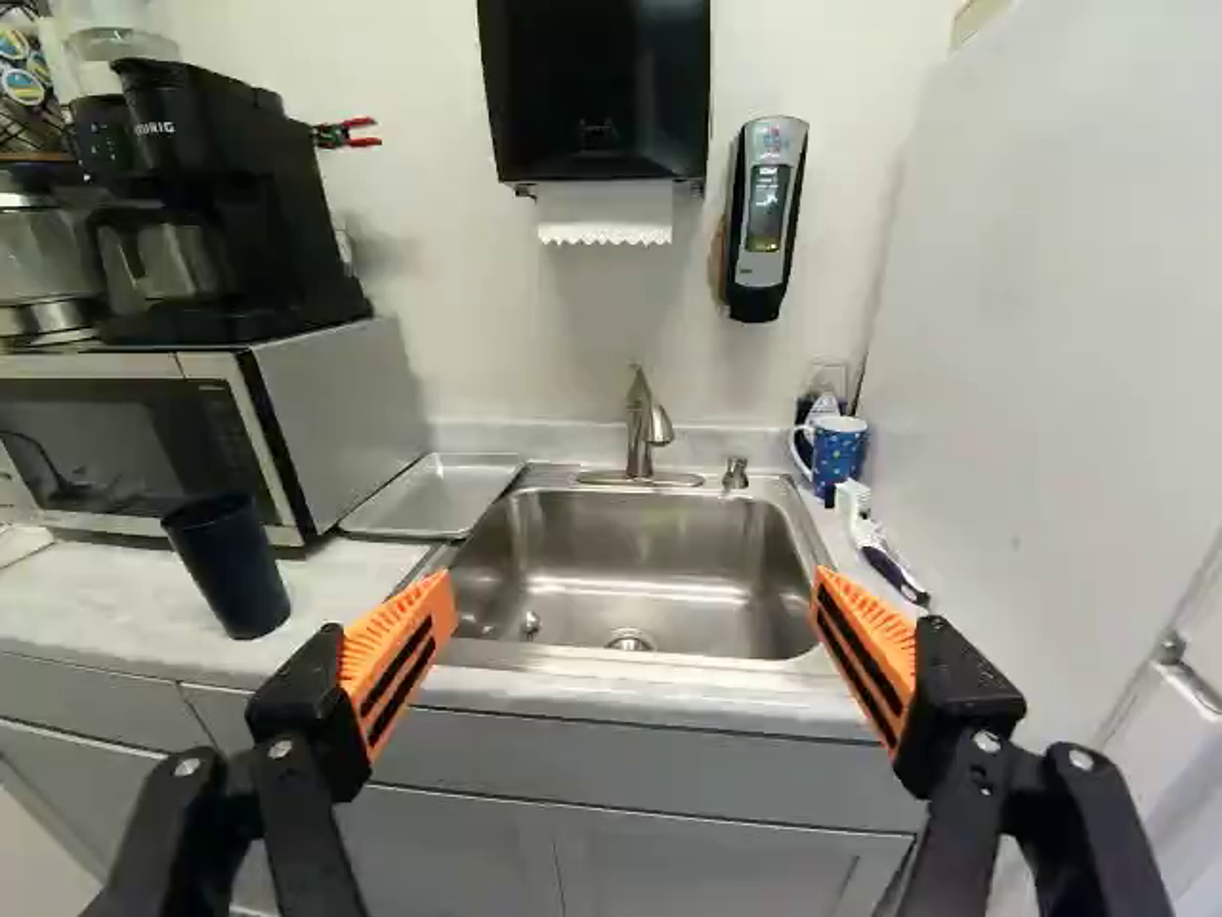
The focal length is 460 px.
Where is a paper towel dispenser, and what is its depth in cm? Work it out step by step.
Pixel: (596, 96)
Edge pixels: (485, 92), (709, 92)
Apparent size = 709 - 485 = 224 px
Real size: about 28.7 cm
Distance = focal length * real size / apparent size = 460 * 28.7 / 224 = 58.9 cm
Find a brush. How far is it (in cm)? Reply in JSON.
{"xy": [883, 551], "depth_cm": 66.0}
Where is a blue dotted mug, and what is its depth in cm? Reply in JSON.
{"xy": [837, 453], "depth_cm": 80.0}
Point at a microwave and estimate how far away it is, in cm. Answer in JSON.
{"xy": [144, 442], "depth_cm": 62.8}
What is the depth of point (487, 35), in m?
0.548
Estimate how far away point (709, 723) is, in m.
0.477
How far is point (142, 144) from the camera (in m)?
0.505
